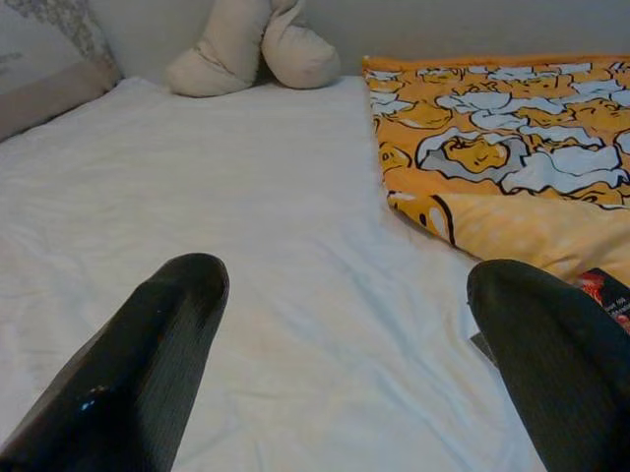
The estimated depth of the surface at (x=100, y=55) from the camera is 113.3 cm.
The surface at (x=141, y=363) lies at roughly 6.0 cm from the camera.
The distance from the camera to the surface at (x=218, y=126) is 83.9 cm.
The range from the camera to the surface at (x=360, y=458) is 27.3 cm.
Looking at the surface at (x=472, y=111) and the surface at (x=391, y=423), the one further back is the surface at (x=472, y=111).
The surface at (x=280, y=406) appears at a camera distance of 30.8 cm.
